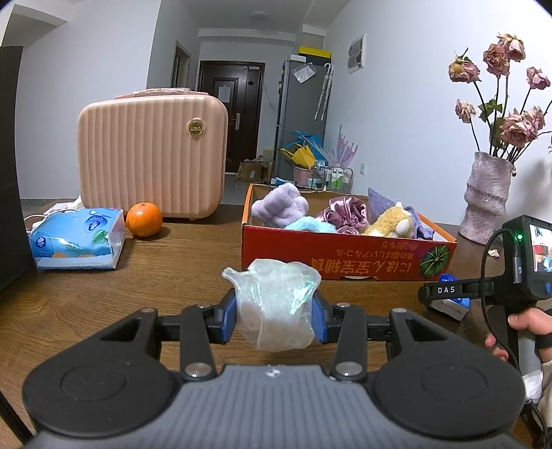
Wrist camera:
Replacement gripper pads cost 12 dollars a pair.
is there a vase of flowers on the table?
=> Yes, there's a vase of flowers on the right side.
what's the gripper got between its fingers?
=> It has a crumpled, whitish translucent item that looks like plastic.
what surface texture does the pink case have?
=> vertical ridges
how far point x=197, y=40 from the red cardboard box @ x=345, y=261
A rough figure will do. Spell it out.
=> one hundred eighty-seven inches
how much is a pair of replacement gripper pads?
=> A pair costs 12 dollars.
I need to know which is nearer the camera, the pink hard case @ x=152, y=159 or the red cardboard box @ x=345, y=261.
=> the red cardboard box
